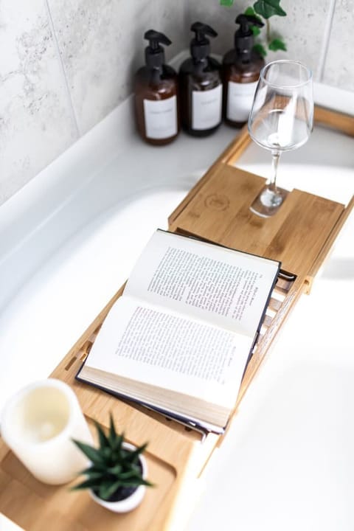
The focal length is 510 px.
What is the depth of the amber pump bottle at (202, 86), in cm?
100.7
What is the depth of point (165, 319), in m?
0.70
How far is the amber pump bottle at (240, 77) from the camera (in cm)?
101.1
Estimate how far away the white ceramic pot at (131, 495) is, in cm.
55.0
